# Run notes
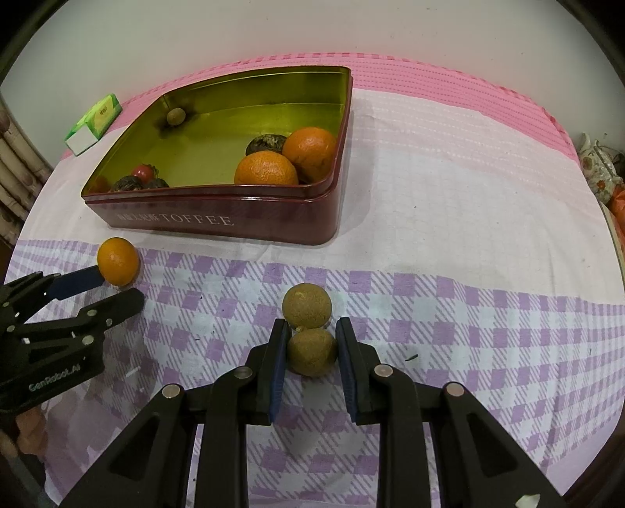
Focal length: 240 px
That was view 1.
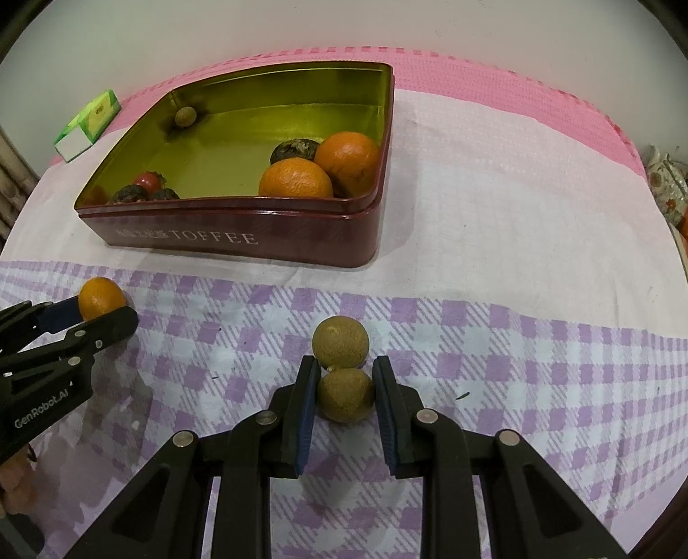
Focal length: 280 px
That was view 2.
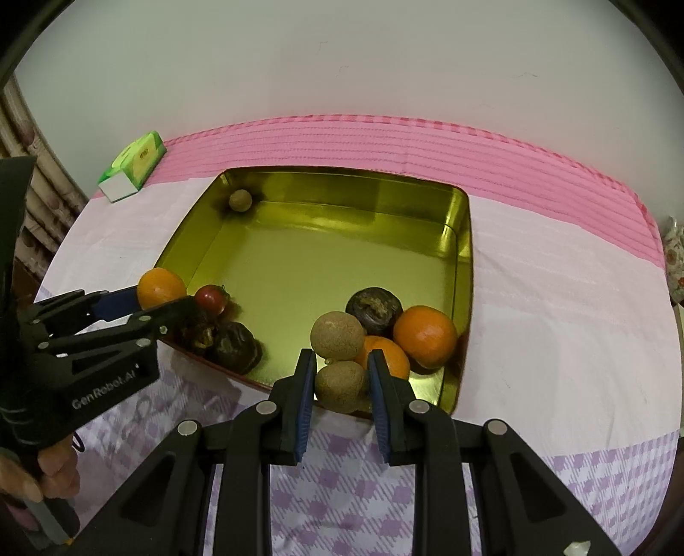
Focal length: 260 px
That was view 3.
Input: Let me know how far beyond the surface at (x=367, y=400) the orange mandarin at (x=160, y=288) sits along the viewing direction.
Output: By about 0.031 meters.
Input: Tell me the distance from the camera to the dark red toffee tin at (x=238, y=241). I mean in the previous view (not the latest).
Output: I'd estimate 0.143 meters.
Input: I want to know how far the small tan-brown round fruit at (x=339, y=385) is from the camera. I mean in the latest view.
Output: Somewhere near 0.105 meters.
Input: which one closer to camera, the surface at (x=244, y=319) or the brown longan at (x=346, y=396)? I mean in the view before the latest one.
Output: The brown longan at (x=346, y=396) is closer to the camera.
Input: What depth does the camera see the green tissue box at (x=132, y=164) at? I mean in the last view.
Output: Maybe 0.319 meters.
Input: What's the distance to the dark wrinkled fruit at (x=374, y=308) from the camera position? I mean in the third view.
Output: 0.168 meters.
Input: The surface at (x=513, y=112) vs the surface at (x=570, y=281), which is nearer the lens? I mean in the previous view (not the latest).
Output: The surface at (x=570, y=281) is the nearer one.
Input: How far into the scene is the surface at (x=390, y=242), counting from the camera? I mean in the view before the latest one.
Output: About 0.156 meters.
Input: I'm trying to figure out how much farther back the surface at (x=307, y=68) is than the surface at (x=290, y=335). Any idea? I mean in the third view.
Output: Something like 0.092 meters.
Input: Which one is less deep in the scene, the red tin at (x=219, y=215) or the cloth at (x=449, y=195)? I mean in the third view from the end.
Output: The red tin.
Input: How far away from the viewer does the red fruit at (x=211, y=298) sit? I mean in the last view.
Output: Depth: 0.191 meters.
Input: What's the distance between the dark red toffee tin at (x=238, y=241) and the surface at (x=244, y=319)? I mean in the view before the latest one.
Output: approx 0.042 meters
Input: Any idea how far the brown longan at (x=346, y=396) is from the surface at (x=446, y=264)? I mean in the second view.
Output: Around 0.091 meters, point to point.
